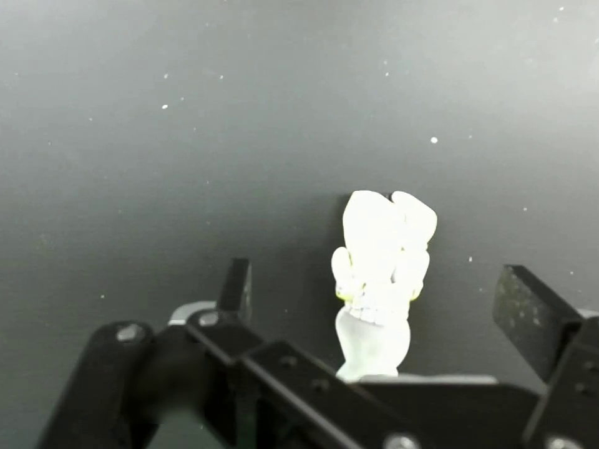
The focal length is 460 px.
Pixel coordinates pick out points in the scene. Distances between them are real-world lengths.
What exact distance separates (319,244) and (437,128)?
0.08 m

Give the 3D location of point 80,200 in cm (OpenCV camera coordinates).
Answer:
(-10.4, -1.1, 21.5)

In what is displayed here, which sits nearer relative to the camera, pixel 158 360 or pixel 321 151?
pixel 158 360

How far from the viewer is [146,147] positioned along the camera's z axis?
0.21 m

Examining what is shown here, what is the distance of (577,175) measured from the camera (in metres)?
0.22

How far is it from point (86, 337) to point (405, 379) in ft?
0.61

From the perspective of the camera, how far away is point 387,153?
0.699ft

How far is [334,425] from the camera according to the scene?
73mm

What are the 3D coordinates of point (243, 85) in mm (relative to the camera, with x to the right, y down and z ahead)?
(-25, -62, 206)

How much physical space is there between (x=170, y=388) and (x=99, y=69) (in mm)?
153

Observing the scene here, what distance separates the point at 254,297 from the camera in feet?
0.75

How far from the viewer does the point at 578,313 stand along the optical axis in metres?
0.13

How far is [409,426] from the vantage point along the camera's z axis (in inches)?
2.91

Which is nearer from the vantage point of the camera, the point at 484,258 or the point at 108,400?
the point at 108,400

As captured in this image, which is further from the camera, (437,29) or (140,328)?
(437,29)

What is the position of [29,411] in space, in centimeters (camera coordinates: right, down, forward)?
(-14.4, 10.0, 24.0)

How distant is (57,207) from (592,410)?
0.22 m

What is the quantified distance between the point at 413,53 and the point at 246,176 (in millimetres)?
93

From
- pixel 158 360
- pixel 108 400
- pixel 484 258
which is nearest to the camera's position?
pixel 108 400

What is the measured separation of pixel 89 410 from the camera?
0.08 m

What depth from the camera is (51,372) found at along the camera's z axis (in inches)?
9.27

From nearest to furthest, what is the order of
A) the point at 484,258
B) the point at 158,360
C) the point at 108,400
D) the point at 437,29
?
the point at 108,400 < the point at 158,360 < the point at 437,29 < the point at 484,258

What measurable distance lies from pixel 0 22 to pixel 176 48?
7.6 centimetres
